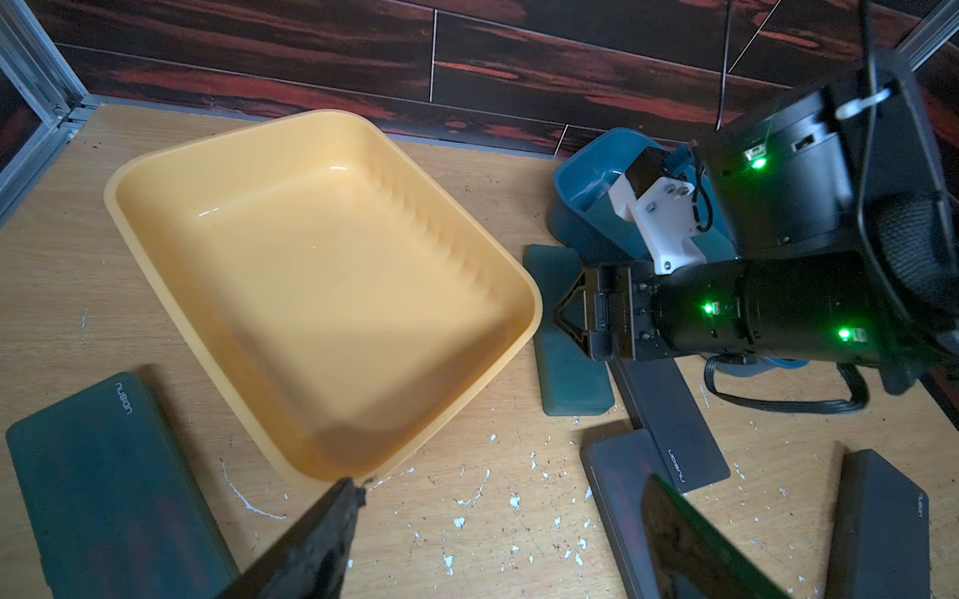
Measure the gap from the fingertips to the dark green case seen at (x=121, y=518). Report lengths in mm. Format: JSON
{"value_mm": 290}

